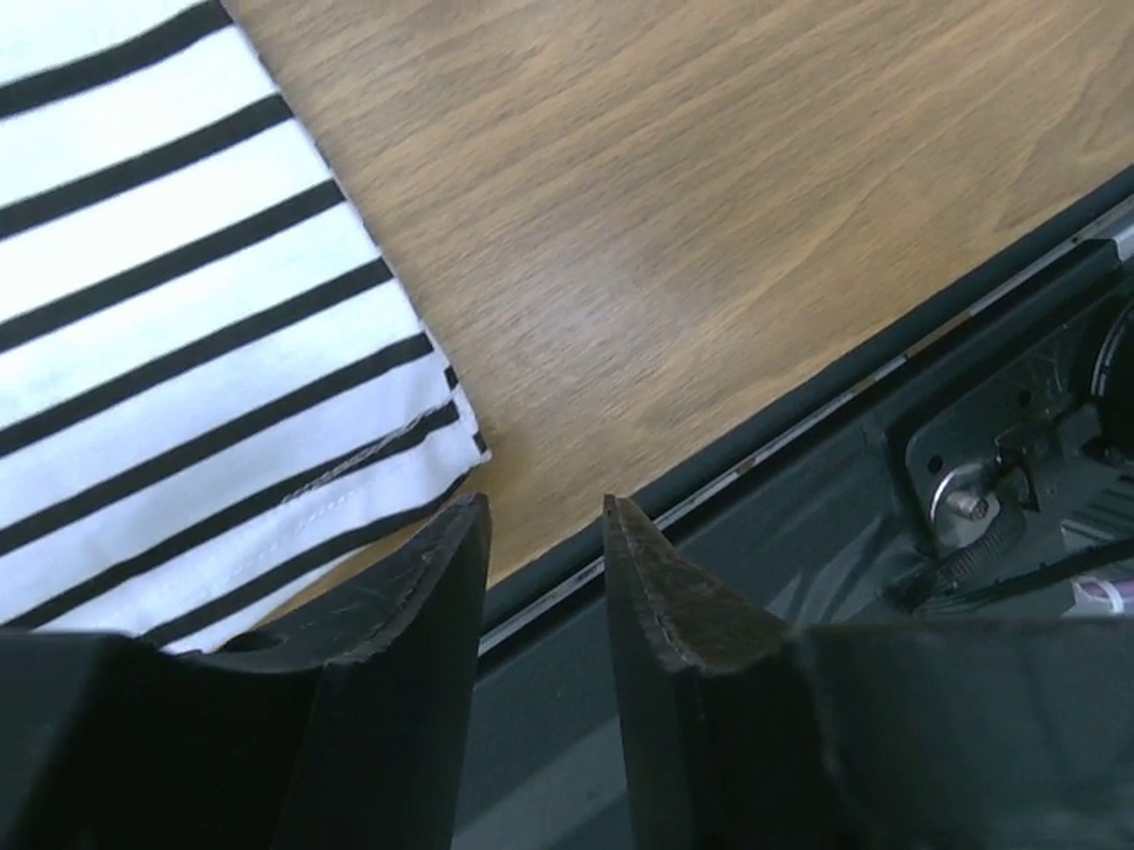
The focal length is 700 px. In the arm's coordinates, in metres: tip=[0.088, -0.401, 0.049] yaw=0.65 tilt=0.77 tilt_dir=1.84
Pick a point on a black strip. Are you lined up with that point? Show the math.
Black strip: pixel (266, 114)
Where the gripper would land if lowered straight down: (544, 510)
Gap right in the image ≈ -0.050 m
Gap up in the image ≈ 0.082 m
Image right, in the arm's axes = (cos(yaw), sin(yaw)) = (cos(0.65), sin(0.65)) = (0.796, 0.605)
Image up, in the arm's axes = (-sin(yaw), cos(yaw)) = (-0.605, 0.796)
Move = gap right × image right + gap up × image up = -0.050 × (0.796, 0.605) + 0.082 × (-0.605, 0.796) = (-0.089, 0.035) m
Goal = tip + move = (0.088, -0.401) + (-0.089, 0.035) = (-0.001, -0.366) m
Length of the move = √((-0.089)² + 0.035²) = 0.096 m
Lined up (within 0.02 m)? 0.096 ≥ 0.02, so no
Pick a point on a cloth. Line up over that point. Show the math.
Cloth: pixel (234, 406)
Where the gripper would land if lowered straight down: (544, 510)
Gap right in the image ≈ -0.062 m
Gap up in the image ≈ 0.021 m
Image right, in the arm's axes = (cos(yaw), sin(yaw)) = (cos(0.65), sin(0.65)) = (0.796, 0.605)
Image up, in the arm's axes = (-sin(yaw), cos(yaw)) = (-0.605, 0.796)
Move = gap right × image right + gap up × image up = -0.062 × (0.796, 0.605) + 0.021 × (-0.605, 0.796) = (-0.062, -0.021) m
Goal = tip + move = (0.088, -0.401) + (-0.062, -0.021) = (0.026, -0.422) m
Length of the move = √((-0.062)² + (-0.021)²) = 0.065 m
Lined up to begin with (within 0.02 m)? 0.065 ≥ 0.02, so no
